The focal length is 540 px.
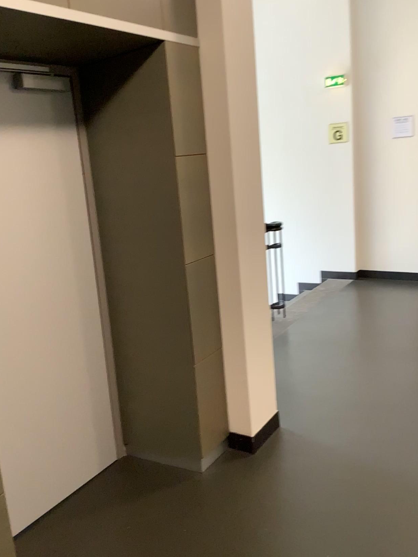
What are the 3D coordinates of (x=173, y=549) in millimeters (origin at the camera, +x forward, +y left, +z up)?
(2267, 146, -1112)

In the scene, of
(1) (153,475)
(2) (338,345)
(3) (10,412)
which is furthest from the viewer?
(2) (338,345)

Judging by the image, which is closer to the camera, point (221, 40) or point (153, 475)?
point (221, 40)

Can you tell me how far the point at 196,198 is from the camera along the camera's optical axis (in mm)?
2543

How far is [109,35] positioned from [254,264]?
1.29 m

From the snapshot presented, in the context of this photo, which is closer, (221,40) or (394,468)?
(221,40)

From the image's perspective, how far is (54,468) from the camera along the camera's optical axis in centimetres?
258

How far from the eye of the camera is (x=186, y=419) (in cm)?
275

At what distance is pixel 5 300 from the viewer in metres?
2.29

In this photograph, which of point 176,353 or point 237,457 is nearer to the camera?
point 176,353

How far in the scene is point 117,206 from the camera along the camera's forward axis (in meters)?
2.66

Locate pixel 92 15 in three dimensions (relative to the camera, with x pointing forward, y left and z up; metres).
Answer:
(1.91, 0.42, 0.94)

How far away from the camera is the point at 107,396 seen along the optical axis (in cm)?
287

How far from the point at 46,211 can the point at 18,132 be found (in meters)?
0.36

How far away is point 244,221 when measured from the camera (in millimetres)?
2741

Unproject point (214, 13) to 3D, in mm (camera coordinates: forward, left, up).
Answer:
(2423, -23, 1212)

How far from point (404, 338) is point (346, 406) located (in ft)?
4.06

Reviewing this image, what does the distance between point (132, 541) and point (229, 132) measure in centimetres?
188

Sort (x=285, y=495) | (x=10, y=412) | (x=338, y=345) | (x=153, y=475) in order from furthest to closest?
(x=338, y=345), (x=153, y=475), (x=285, y=495), (x=10, y=412)

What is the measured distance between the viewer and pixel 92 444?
2792mm

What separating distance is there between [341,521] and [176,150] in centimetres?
177

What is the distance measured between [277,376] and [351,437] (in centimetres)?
91

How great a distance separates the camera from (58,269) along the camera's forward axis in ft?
8.27
